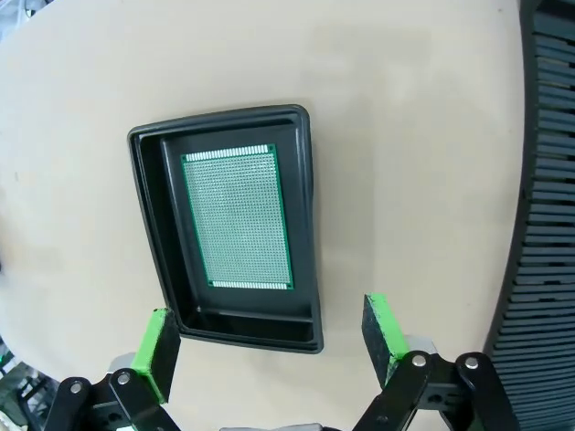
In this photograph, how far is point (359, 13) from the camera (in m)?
0.19

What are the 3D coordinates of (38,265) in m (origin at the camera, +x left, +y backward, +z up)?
(0.344, -0.362, -0.067)

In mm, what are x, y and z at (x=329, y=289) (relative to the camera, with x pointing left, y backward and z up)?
(-34, -264, -61)

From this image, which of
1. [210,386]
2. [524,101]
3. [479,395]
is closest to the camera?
[479,395]

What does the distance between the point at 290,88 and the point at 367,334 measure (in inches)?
6.62

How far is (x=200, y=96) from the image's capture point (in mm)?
236

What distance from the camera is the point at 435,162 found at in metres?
0.21

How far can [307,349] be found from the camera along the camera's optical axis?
25.4cm

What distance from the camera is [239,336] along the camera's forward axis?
0.890 feet

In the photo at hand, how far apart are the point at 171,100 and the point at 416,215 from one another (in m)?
0.21

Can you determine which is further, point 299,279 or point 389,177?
point 299,279

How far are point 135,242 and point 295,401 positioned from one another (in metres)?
0.24

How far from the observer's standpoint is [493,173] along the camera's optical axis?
0.663ft

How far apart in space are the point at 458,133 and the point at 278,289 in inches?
7.31

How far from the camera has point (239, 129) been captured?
235mm

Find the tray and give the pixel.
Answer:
(303, 226)

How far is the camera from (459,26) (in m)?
0.18

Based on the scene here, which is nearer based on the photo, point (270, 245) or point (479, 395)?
point (479, 395)
